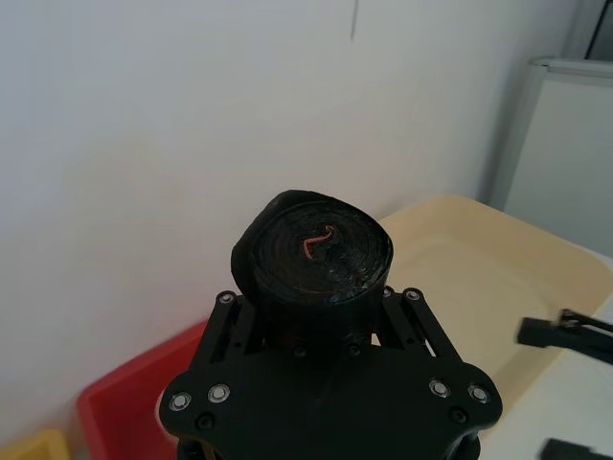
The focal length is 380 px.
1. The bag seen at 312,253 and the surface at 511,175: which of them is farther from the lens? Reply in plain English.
That's the surface at 511,175.
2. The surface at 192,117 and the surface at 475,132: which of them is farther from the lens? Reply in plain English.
That's the surface at 475,132.
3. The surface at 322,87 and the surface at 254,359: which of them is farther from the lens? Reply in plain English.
That's the surface at 322,87.
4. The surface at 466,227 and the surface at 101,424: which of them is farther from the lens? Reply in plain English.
That's the surface at 466,227.
